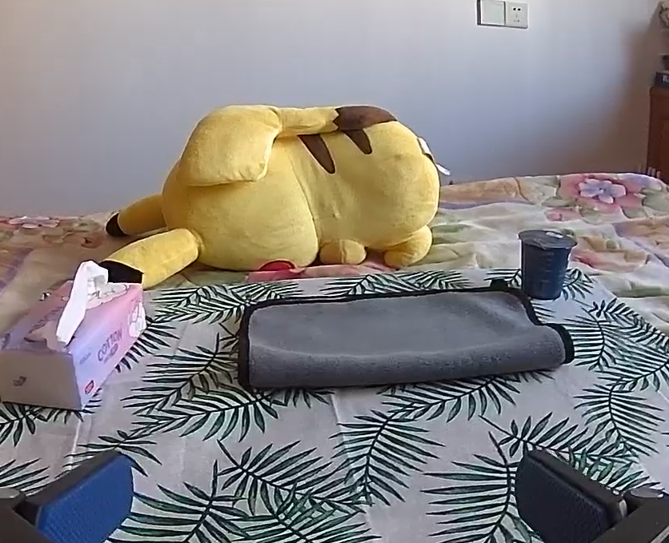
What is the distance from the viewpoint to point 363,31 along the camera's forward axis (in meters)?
1.641

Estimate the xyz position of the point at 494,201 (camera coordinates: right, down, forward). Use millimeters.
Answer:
(287, -128, 1048)

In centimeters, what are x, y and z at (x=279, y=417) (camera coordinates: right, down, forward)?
(-4.1, 10.8, 43.0)

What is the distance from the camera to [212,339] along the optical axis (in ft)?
1.806

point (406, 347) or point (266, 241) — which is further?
point (266, 241)

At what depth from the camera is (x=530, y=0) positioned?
1.648m

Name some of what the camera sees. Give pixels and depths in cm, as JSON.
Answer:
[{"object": "yellow plush toy", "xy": [307, 197], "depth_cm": 77.2}, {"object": "palm-leaf cloth", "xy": [323, 485], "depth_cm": 35.7}, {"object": "dark cup", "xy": [545, 262], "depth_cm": 61.9}, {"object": "tissue box", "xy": [71, 345], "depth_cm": 42.5}, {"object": "grey towel", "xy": [403, 337], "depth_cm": 53.1}]

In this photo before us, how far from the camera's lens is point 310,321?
22.28 inches

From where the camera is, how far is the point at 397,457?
38.4 centimetres

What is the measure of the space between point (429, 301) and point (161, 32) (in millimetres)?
1347

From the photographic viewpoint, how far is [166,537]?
1.013ft

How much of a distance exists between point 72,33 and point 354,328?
1468mm

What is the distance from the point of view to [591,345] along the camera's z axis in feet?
1.737

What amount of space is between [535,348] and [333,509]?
0.786ft

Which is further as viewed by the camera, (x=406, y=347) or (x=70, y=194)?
(x=70, y=194)

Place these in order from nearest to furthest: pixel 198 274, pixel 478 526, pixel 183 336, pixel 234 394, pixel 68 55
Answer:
pixel 478 526 < pixel 234 394 < pixel 183 336 < pixel 198 274 < pixel 68 55

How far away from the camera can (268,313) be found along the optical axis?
582 mm

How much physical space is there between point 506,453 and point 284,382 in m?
0.180
